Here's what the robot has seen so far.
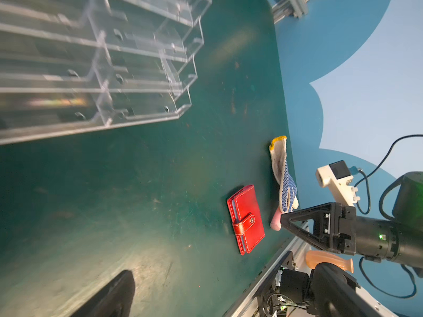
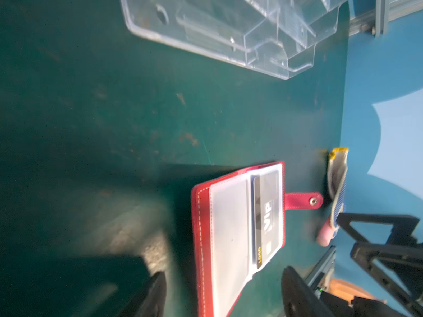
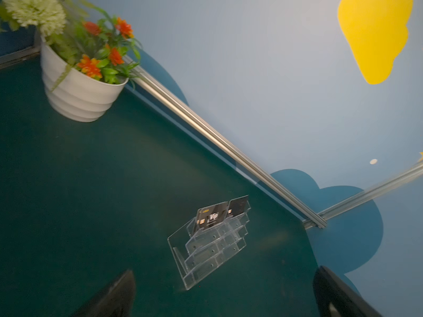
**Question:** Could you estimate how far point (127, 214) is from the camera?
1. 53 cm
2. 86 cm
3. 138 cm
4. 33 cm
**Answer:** 4

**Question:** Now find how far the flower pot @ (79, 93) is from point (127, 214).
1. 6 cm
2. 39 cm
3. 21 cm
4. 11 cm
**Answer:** 3

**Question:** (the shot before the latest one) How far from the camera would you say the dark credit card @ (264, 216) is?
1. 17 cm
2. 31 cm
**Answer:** 1

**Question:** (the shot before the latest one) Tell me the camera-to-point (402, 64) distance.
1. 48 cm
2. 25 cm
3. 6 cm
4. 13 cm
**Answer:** 1

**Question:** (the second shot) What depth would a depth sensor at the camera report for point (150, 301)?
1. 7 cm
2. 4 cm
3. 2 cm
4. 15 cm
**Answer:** 1

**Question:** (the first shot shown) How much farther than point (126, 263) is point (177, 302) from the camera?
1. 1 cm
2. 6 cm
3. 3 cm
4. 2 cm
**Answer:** 3

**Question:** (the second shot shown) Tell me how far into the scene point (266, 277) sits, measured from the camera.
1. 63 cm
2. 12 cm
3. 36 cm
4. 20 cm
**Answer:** 4

